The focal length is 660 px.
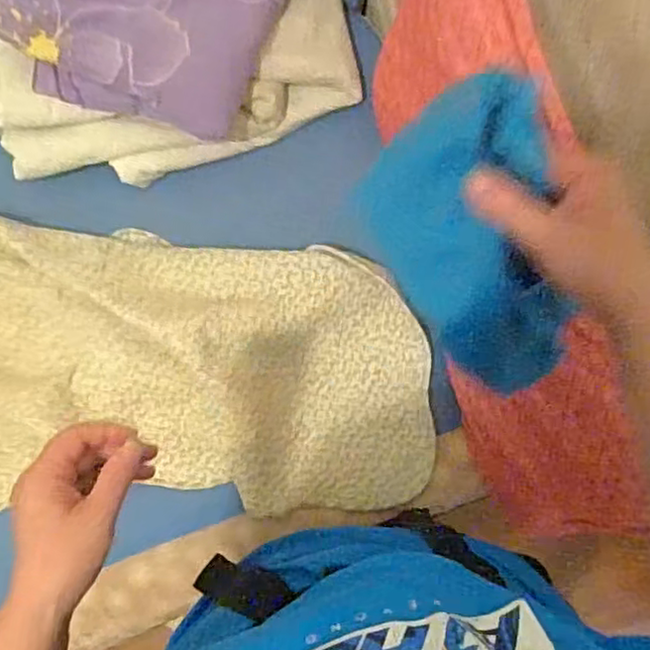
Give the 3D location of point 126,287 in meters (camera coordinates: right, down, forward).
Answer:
(-0.260, -0.042, 0.895)

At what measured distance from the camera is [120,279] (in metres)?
0.90

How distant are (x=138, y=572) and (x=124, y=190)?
53.1 cm

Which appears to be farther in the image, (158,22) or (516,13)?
(158,22)

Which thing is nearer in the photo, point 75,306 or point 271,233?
point 75,306

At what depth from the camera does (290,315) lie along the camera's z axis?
87.0 cm

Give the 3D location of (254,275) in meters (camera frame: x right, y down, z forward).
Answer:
(-0.092, -0.058, 0.891)

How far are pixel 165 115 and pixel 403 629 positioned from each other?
725 mm

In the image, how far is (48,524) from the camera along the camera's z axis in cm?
38.0

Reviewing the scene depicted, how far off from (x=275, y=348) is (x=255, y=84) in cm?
33.4

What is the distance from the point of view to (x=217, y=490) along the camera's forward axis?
2.875 feet

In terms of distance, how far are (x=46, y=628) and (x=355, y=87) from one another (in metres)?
0.78

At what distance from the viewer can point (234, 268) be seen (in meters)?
0.90

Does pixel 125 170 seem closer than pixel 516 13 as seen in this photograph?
No

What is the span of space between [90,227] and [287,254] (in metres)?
0.30

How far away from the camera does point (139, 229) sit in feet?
3.23

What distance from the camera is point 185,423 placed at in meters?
0.89

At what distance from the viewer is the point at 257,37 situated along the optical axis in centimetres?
86.6

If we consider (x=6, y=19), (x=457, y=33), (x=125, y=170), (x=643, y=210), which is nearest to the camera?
(x=643, y=210)

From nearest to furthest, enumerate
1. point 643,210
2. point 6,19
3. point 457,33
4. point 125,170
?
1. point 643,210
2. point 457,33
3. point 6,19
4. point 125,170

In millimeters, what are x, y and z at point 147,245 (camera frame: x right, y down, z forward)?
(-244, -102, 945)

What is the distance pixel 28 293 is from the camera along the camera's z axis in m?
0.92

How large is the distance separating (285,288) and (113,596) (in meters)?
0.48
